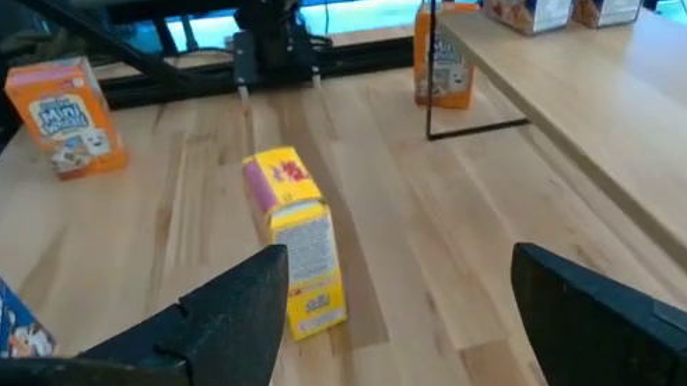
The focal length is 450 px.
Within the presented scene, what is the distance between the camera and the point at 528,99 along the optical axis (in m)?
0.30

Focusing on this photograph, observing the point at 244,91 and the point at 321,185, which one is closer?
the point at 321,185

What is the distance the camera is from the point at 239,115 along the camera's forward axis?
0.62 meters

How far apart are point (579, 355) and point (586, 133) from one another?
0.749 feet

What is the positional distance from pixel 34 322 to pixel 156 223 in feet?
0.52

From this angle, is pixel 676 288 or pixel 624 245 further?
pixel 624 245

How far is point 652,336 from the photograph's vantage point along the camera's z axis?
60mm

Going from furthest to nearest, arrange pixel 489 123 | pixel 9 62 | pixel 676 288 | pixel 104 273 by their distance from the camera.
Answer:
1. pixel 9 62
2. pixel 489 123
3. pixel 104 273
4. pixel 676 288

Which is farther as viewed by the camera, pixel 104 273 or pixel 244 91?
pixel 244 91

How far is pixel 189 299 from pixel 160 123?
59.6cm

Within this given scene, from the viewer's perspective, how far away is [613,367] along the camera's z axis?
67 millimetres

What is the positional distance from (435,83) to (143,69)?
0.40 meters

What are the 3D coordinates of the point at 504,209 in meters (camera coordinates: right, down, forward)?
(0.157, 0.015, 0.437)

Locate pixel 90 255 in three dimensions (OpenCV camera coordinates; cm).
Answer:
(-23.7, 5.8, 43.3)

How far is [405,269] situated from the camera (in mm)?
390

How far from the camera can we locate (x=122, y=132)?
2.002 ft

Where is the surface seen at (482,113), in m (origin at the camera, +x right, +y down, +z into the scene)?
(0.180, -0.103, 0.578)

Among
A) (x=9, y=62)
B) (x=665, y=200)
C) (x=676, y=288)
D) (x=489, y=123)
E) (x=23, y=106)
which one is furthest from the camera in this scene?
(x=9, y=62)

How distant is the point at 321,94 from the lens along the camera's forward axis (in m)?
0.65

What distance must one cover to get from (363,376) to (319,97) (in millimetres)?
423

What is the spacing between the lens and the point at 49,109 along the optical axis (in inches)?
18.72

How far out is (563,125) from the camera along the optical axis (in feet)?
0.91

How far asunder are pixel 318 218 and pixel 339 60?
48.7cm
